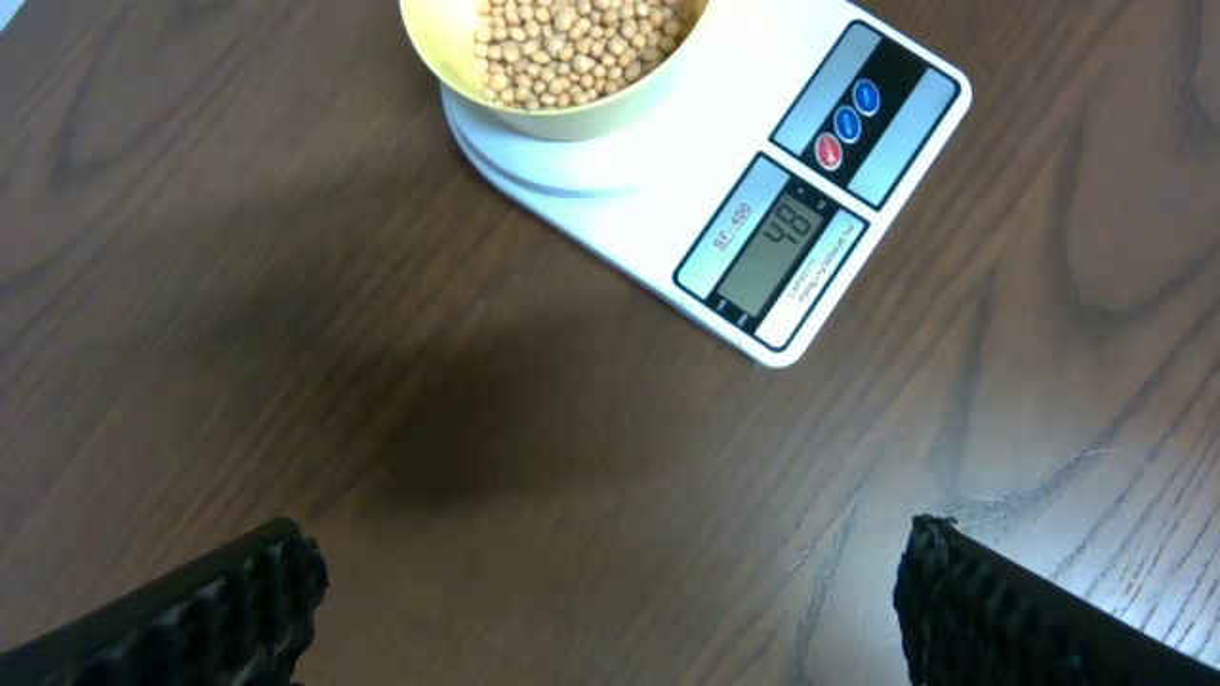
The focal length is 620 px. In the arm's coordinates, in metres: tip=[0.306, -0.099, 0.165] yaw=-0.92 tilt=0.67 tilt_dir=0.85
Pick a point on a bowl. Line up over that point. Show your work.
Bowl: pixel (553, 126)
Spot straight below the gripper: (673, 506)
Error right in the picture ~ -0.040 m
Error up in the picture ~ 0.139 m
Picture right, in the arm's axes = (cos(yaw), sin(yaw)) = (cos(-0.92), sin(-0.92)) = (0.606, -0.796)
Picture up, in the arm's axes = (-sin(yaw), cos(yaw)) = (0.796, 0.606)
Move = error right * picture right + error up * picture up = -0.040 * (0.606, -0.796) + 0.139 * (0.796, 0.606) = (0.086, 0.116) m
New position = tip + move = (0.306, -0.099) + (0.086, 0.116) = (0.392, 0.017) m
Length of the move = sqrt(0.086**2 + 0.116**2) = 0.144 m
Lined up to begin with (within 0.02 m)? 0.144 >= 0.02, so no
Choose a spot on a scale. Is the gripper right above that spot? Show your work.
Scale: pixel (734, 199)
Spot straight below the gripper: (673, 506)
Error right in the picture ~ 0.027 m
Error up in the picture ~ 0.126 m
Picture right, in the arm's axes = (cos(yaw), sin(yaw)) = (cos(-0.92), sin(-0.92)) = (0.606, -0.796)
Picture up, in the arm's axes = (-sin(yaw), cos(yaw)) = (0.796, 0.606)
Move = error right * picture right + error up * picture up = 0.027 * (0.606, -0.796) + 0.126 * (0.796, 0.606) = (0.117, 0.055) m
New position = tip + move = (0.306, -0.099) + (0.117, 0.055) = (0.423, -0.044) m
Length of the move = sqrt(0.117**2 + 0.055**2) = 0.129 m
Lined up (within 0.02 m)? 0.129 >= 0.02, so no
